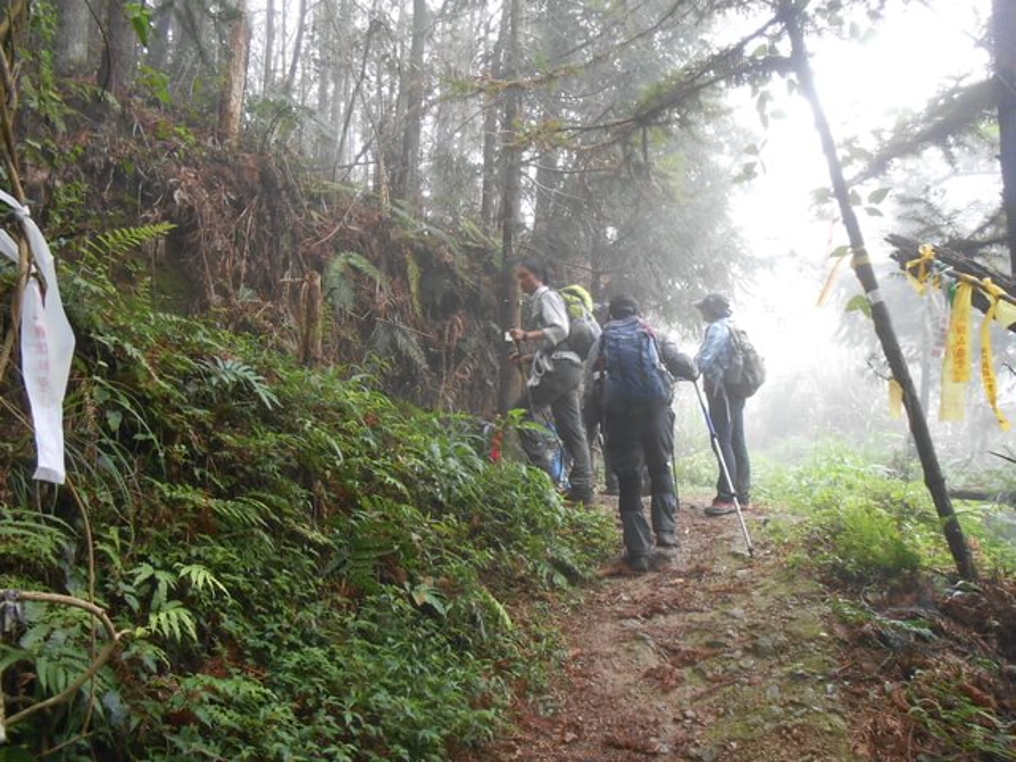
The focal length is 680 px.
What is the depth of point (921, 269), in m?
4.629
